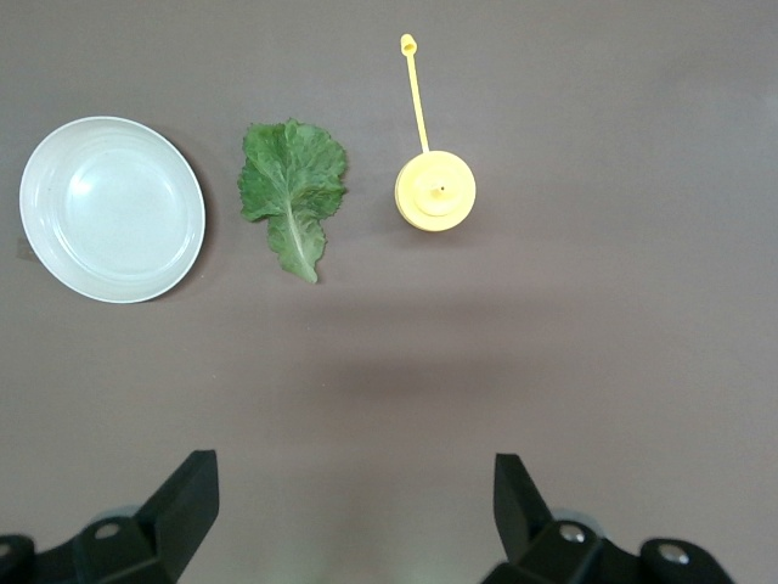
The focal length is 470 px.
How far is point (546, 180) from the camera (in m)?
0.52
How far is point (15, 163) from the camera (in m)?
0.52
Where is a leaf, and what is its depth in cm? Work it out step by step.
Pixel: (289, 185)
Endpoints: (269, 245), (307, 124)
Apparent size = sqrt((307 - 269)^2 + (245 - 124)^2) = 127 px
Real size: about 13.7 cm
Distance from the camera = focal length * real size / apparent size = 470 * 13.7 / 127 = 50.7 cm
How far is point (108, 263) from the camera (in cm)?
53.0
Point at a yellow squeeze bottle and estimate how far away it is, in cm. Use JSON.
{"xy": [435, 183], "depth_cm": 35.4}
